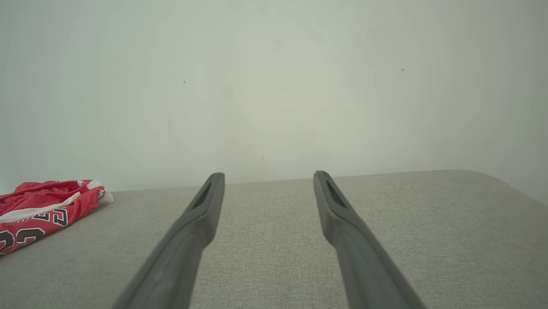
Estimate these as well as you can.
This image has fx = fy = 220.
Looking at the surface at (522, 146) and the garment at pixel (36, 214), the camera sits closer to the garment at pixel (36, 214).
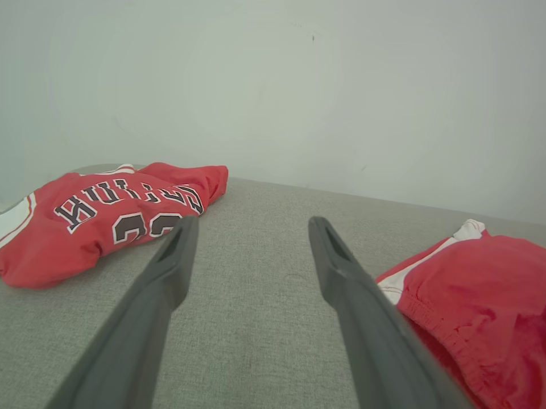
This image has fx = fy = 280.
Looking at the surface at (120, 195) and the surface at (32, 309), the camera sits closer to the surface at (32, 309).
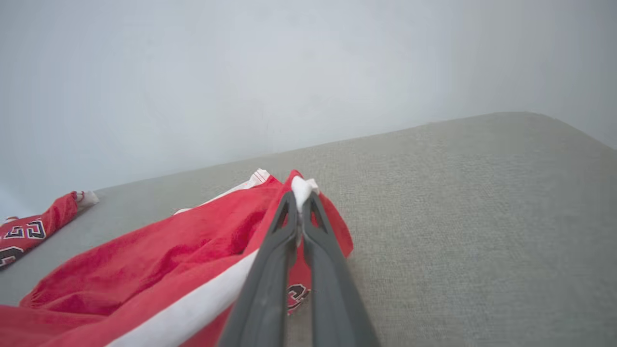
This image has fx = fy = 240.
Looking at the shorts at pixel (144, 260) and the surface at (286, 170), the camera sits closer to the shorts at pixel (144, 260).
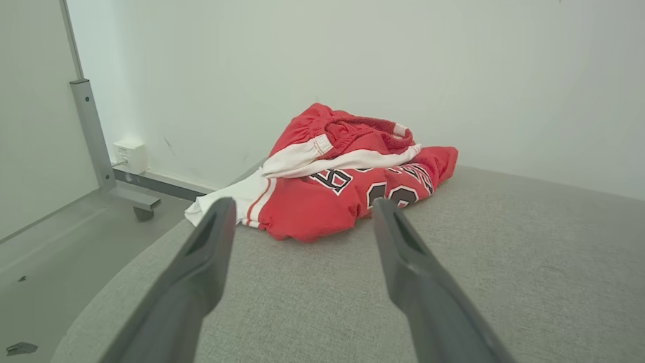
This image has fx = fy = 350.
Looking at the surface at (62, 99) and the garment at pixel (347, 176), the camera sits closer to the garment at pixel (347, 176).
